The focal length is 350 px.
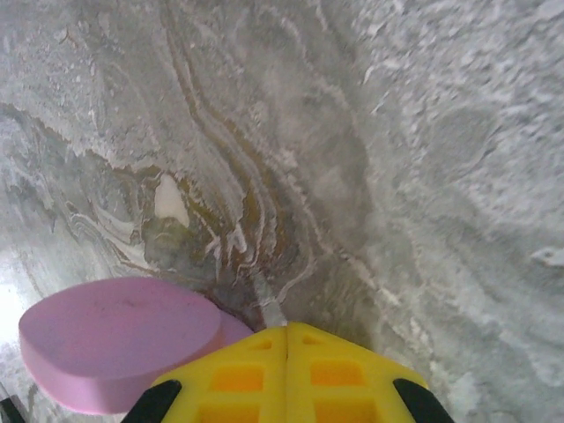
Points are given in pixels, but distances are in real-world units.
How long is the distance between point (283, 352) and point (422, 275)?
0.112ft

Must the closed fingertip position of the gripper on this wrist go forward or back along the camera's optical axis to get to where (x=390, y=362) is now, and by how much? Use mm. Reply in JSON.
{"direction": "back", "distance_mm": 24}

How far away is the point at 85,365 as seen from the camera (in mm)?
78

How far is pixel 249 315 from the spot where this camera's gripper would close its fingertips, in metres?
0.019

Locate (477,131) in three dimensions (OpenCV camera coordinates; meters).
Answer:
(0.035, -0.014, 0.061)

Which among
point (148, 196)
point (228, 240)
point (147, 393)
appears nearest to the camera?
point (147, 393)

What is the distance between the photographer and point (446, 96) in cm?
6.3

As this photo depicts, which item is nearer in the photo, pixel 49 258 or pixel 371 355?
pixel 371 355

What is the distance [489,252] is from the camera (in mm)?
63

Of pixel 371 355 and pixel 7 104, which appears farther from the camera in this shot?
pixel 7 104

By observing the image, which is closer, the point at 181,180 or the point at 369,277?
the point at 369,277

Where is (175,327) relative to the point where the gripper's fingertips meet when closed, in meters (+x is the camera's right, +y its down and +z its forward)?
(-0.030, -0.004, 0.000)

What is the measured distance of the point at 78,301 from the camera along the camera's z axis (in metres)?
0.102

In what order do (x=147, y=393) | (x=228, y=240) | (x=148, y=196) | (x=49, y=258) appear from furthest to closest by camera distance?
1. (x=49, y=258)
2. (x=148, y=196)
3. (x=228, y=240)
4. (x=147, y=393)

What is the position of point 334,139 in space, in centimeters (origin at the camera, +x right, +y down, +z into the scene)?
(1.2, -1.7, 7.9)

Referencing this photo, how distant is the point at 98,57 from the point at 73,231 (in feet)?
0.323

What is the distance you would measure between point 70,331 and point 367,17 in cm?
10.3

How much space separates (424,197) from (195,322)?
69 mm

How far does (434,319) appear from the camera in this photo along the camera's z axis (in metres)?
0.072

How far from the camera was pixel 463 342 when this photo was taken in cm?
6.9

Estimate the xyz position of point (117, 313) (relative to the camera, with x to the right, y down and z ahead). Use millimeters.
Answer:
(-47, 29, 98)

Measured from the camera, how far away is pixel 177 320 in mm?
97

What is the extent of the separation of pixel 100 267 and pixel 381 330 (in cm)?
15.2

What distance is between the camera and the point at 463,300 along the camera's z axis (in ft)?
0.222

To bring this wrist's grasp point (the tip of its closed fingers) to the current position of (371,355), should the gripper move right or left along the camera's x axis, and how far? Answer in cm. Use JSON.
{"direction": "right", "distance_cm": 1.8}

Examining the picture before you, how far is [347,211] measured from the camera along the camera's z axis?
0.081 m

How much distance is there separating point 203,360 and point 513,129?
0.239 feet
